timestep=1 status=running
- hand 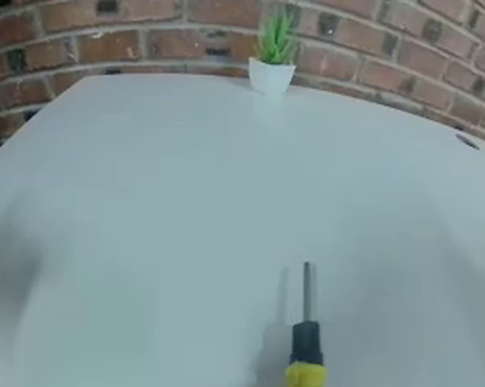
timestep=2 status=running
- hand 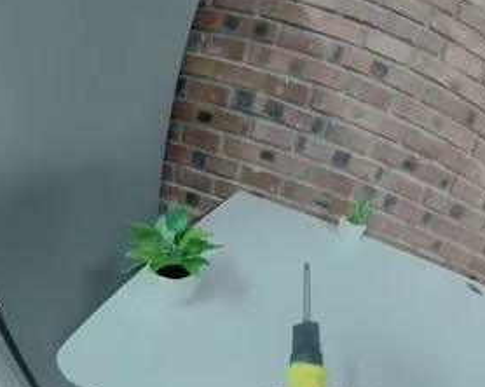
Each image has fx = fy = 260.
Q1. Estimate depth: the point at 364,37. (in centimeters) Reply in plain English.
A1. The scene depth at the point at 364,37 is 55.6 cm.

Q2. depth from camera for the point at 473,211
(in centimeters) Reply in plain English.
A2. The distance from the camera to the point at 473,211 is 55.8 cm.

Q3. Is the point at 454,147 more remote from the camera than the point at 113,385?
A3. yes

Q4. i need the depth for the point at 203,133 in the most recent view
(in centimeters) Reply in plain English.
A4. The point at 203,133 in the most recent view lies at roughly 72.1 cm from the camera.

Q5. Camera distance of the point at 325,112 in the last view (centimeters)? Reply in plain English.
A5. The point at 325,112 in the last view has a depth from the camera of 62.4 cm.

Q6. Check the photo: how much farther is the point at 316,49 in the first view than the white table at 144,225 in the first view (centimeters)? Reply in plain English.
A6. The front-to-back separation from the white table at 144,225 in the first view back to the point at 316,49 in the first view is 26.0 cm.

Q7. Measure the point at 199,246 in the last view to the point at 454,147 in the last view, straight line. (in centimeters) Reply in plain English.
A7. The estimated distance from the point at 454,147 in the last view to the point at 199,246 in the last view is 65.4 cm.

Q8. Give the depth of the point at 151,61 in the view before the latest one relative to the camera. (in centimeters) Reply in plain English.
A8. The distance from the camera to the point at 151,61 in the view before the latest one is 44.5 cm.

